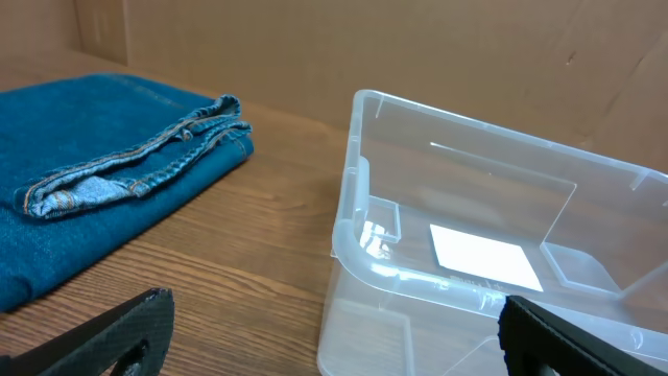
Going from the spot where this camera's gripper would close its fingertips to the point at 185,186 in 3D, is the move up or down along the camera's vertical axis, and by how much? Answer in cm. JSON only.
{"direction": "up", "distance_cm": 3.7}

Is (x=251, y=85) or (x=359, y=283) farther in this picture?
(x=251, y=85)

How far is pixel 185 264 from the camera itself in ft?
0.956

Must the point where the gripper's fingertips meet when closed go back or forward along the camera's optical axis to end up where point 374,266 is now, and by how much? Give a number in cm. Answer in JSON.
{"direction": "forward", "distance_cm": 6.1}

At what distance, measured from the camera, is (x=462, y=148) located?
1.291 feet

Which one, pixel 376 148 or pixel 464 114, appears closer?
pixel 376 148

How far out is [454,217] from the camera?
1.446 ft

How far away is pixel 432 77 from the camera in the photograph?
566 millimetres

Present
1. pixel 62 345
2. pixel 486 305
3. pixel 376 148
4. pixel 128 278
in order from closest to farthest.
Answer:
pixel 62 345
pixel 486 305
pixel 128 278
pixel 376 148

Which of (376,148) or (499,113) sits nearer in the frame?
(376,148)

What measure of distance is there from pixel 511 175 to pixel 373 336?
299 mm

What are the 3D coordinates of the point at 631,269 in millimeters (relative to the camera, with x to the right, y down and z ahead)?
(369, 101, 418)

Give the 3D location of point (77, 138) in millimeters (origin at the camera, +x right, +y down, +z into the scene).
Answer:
(-256, -50, 333)

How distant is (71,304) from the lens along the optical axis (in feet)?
0.785

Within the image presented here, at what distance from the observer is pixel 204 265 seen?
295 millimetres

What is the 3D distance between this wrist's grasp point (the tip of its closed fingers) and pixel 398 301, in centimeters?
8.0

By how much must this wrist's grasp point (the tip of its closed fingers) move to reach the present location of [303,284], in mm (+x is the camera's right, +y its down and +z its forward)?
(-28, 52, 210)

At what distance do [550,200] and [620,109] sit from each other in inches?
11.58

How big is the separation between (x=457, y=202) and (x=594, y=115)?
13.64 inches

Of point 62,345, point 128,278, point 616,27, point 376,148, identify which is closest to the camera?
point 62,345

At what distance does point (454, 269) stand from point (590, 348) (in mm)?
321

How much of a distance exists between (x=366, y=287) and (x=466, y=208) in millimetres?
308

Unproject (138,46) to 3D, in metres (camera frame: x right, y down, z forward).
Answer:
(-0.357, -0.259, 0.608)

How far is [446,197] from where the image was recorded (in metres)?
0.431

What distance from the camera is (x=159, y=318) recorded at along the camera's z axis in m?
0.089

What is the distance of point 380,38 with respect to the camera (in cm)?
54.3

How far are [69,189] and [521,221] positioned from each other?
1.580 ft
